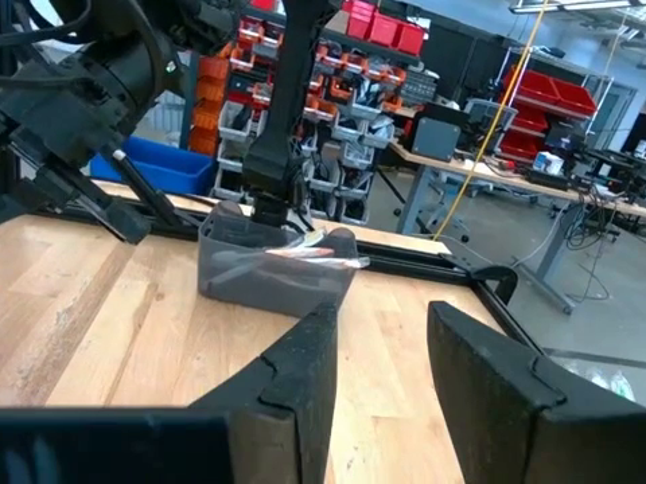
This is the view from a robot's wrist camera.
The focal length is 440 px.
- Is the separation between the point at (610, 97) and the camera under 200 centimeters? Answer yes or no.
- no
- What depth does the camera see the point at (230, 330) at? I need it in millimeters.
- 490 millimeters
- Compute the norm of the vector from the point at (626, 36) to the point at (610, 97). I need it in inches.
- 26.7 inches
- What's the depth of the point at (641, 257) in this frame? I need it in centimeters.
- 452.1 centimeters
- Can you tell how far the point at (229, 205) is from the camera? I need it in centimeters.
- 59.6 centimeters
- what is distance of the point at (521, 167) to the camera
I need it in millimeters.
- 2604 millimeters
